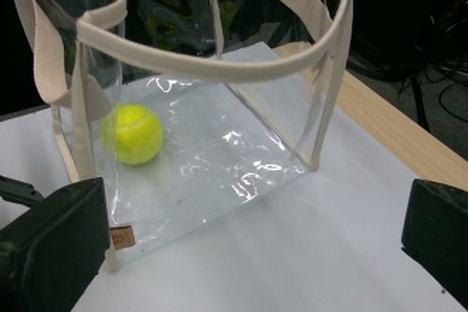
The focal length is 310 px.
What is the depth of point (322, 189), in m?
0.347
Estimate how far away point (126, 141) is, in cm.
32.0
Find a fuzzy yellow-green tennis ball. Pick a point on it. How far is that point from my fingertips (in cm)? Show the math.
Where the fingertips would meet: at (253, 187), depth ≈ 11.2 cm
Fuzzy yellow-green tennis ball: at (138, 129), depth ≈ 32.2 cm
Ahead = object depth - fingertip depth = 32.2 - 11.2 = 21.0 cm
Right of the fingertips ≈ -10.4 cm
Down from the fingertips ≈ -4.8 cm
Total distance = sqrt(ahead^2 + right^2 + down^2) = sqrt(21.0^2 + (-10.4)^2 + (-4.8)^2) = 23.9 cm
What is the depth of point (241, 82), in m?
0.141
